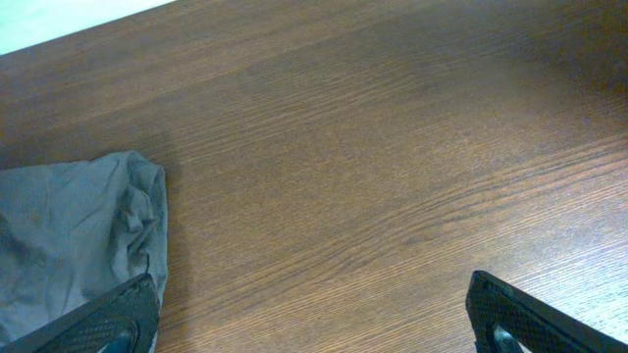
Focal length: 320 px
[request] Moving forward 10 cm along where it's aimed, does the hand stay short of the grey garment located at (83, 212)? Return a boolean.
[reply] True
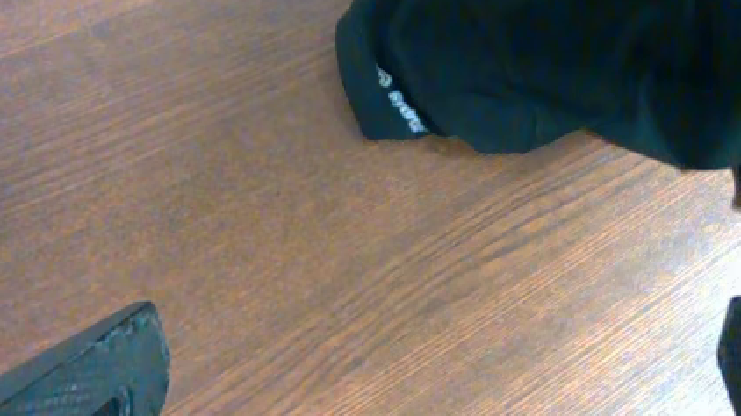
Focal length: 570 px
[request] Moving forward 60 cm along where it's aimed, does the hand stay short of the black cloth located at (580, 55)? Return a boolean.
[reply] False
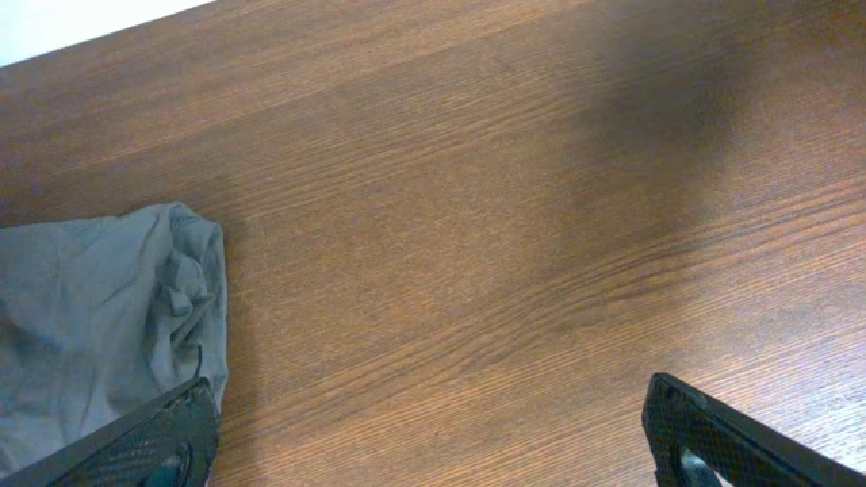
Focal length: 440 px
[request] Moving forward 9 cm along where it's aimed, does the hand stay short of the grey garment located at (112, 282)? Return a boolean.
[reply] True
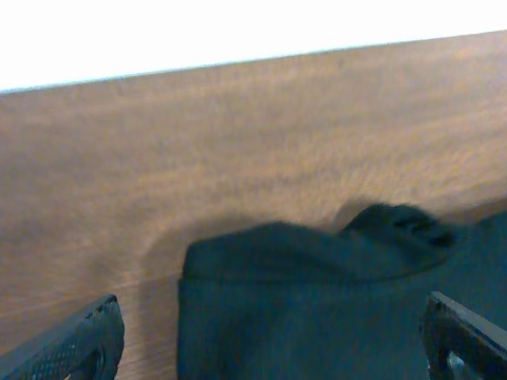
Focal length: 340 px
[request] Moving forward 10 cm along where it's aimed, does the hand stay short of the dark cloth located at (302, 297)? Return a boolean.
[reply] False
